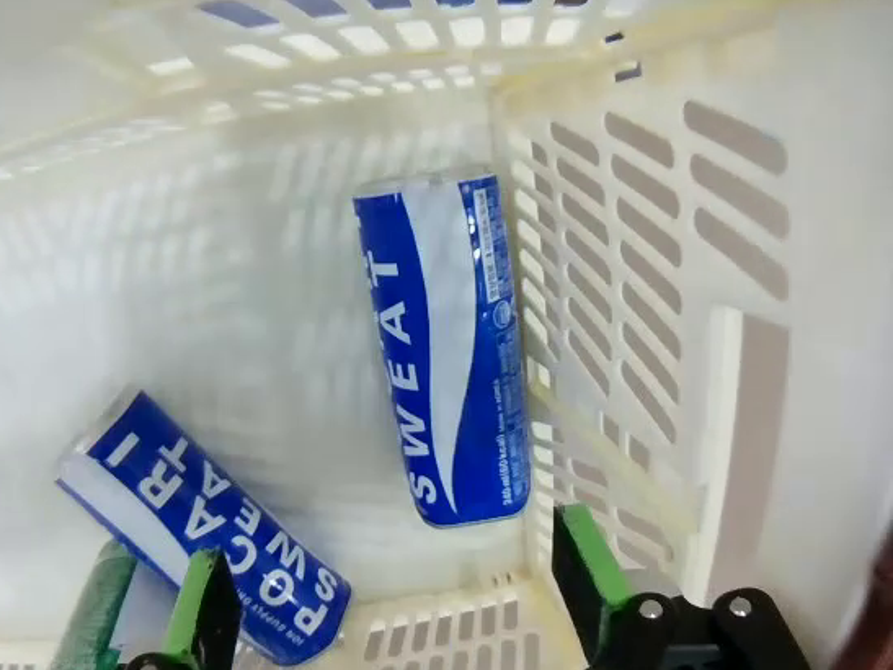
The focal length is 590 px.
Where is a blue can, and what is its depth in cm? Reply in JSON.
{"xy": [433, 242], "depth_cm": 18.9}
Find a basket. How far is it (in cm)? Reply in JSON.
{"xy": [106, 169], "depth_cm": 21.2}
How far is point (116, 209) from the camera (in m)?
0.218
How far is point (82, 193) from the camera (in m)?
0.213
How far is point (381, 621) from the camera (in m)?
0.277
